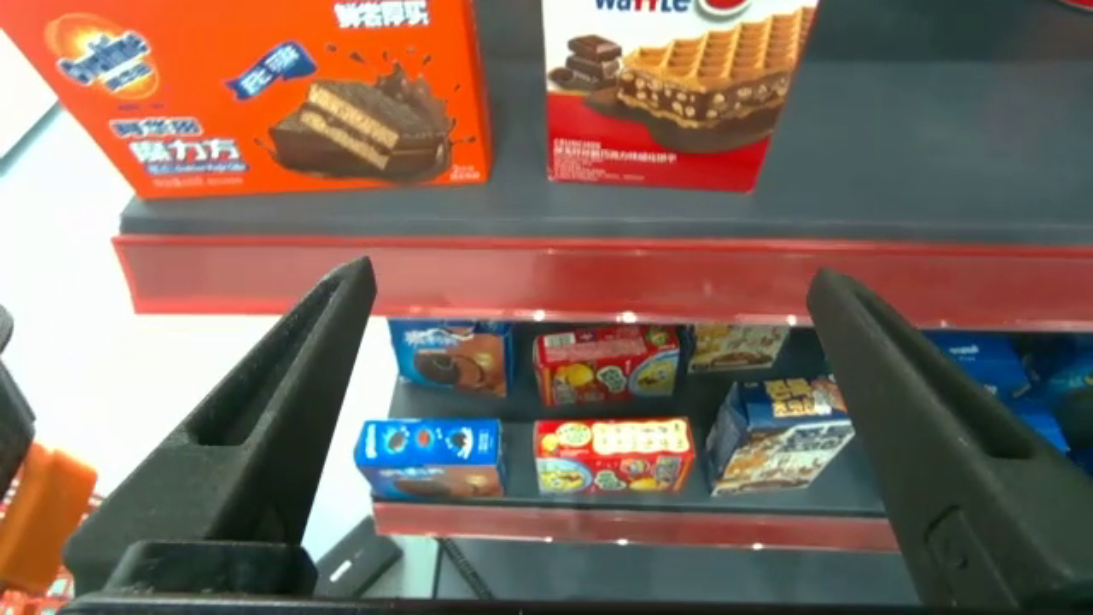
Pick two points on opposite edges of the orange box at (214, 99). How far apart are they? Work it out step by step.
True span ≈ 16.4 cm
Edges: (60, 99), (485, 99)
Apparent span = 485 - 60 = 425 px
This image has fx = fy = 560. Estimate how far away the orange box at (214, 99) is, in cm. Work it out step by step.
Depth = focal length · true span / apparent span = 560 · 16.4 / 425 = 21.6 cm
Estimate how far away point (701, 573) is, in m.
0.836
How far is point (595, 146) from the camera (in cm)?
24.6
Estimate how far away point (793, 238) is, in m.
0.254
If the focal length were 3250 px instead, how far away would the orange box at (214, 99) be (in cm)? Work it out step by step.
Depth = focal length · true span / apparent span = 3250 · 16.4 / 425 = 125.4 cm
